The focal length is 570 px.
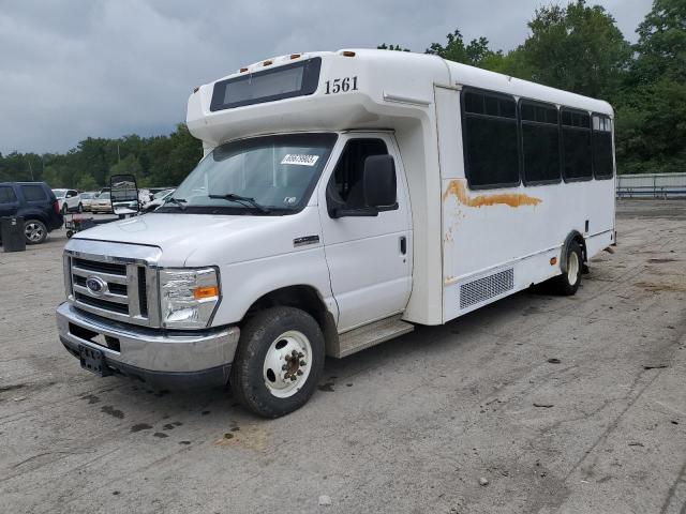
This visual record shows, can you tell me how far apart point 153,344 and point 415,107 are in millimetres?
3020

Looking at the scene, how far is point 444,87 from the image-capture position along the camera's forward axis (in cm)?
546

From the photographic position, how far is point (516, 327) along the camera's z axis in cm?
680

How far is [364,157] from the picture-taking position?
5.02 metres

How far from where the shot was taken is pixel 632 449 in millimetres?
3762

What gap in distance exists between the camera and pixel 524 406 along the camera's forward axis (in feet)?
14.8

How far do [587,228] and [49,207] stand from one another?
16.3 meters

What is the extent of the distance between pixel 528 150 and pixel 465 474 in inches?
182

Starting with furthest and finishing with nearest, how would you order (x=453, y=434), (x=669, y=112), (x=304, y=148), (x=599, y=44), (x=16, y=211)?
(x=599, y=44)
(x=669, y=112)
(x=16, y=211)
(x=304, y=148)
(x=453, y=434)

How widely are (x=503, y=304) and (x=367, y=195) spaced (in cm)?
423

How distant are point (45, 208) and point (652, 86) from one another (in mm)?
38232

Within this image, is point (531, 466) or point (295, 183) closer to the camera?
point (531, 466)

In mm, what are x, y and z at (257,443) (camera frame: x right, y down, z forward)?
(-602, 1322, 4008)

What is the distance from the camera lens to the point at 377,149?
5141mm

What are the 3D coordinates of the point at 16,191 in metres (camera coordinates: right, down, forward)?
(-10.21, -2.06, 17.73)

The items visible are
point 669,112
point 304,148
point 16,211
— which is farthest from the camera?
point 669,112

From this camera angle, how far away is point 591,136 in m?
8.72

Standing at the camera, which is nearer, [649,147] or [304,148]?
[304,148]

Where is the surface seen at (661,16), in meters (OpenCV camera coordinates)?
(23.79, -17.96, 42.31)

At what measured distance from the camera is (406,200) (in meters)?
5.38

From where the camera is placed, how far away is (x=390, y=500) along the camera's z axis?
129 inches

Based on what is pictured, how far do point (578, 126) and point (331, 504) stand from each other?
23.1ft

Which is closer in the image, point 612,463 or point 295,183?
point 612,463
